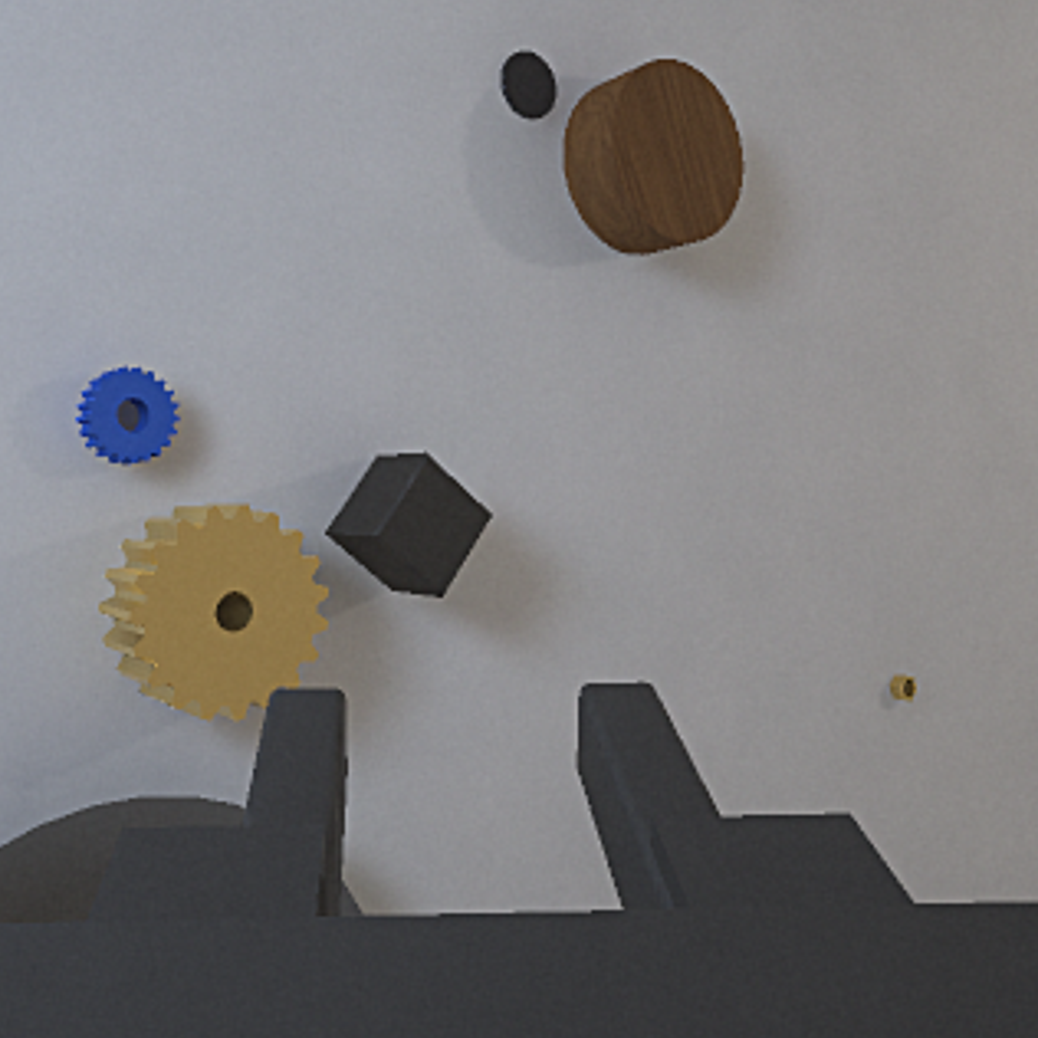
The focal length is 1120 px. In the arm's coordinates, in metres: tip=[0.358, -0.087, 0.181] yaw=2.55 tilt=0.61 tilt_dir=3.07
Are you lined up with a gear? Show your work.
Gear: pixel (185, 609)
Where the gripper would land if it went straight down: (147, 635)
Offset right in the image ≈ 0.010 m
Offset up in the image ≈ 0.005 m
Image right, in the arm's axes = (cos(yaw), sin(yaw)) = (cos(2.55), sin(2.55)) = (-0.830, 0.558)
Image up, in the arm's axes = (-sin(yaw), cos(yaw)) = (-0.558, -0.830)
Move = offset right × image right + offset up × image up = 0.010 × (-0.830, 0.558) + 0.005 × (-0.558, -0.830) = (-0.011, 0.001) m
Goal = tip + move = (0.358, -0.087) + (-0.011, 0.001) = (0.347, -0.086) m
Distance to move = √((-0.011)² + 0.001²) = 0.011 m
Lined up (within 0.02 m)? 0.011 < 0.02, so yes
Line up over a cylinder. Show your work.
Cylinder: pixel (655, 159)
Where the gripper would land if it went straight down: (147, 635)
Offset right in the image ≈ 0.167 m
Offset up in the image ≈ 0.137 m
Image right, in the arm's axes = (cos(yaw), sin(yaw)) = (cos(2.55), sin(2.55)) = (-0.830, 0.558)
Image up, in the arm's axes = (-sin(yaw), cos(yaw)) = (-0.558, -0.830)
Move = offset right × image right + offset up × image up = 0.167 × (-0.830, 0.558) + 0.137 × (-0.558, -0.830) = (-0.215, -0.021) m
Goal = tip + move = (0.358, -0.087) + (-0.215, -0.021) = (0.143, -0.108) m
Distance to move = √((-0.215)² + (-0.021)²) = 0.216 m
Lined up before moving (within 0.02 m)? 0.216 ≥ 0.02, so no
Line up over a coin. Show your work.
Coin: pixel (527, 83)
Where the gripper would land if it went straight down: (147, 635)
Offset right in the image ≈ 0.133 m
Offset up in the image ≈ 0.162 m
Image right, in the arm's axes = (cos(yaw), sin(yaw)) = (cos(2.55), sin(2.55)) = (-0.830, 0.558)
Image up, in the arm's axes = (-sin(yaw), cos(yaw)) = (-0.558, -0.830)
Move = offset right × image right + offset up × image up = 0.133 × (-0.830, 0.558) + 0.162 × (-0.558, -0.830) = (-0.201, -0.060) m
Goal = tip + move = (0.358, -0.087) + (-0.201, -0.060) = (0.157, -0.147) m
Distance to move = √((-0.201)² + (-0.060)²) = 0.210 m
Lined up before moving (within 0.02 m)? 0.210 ≥ 0.02, so no
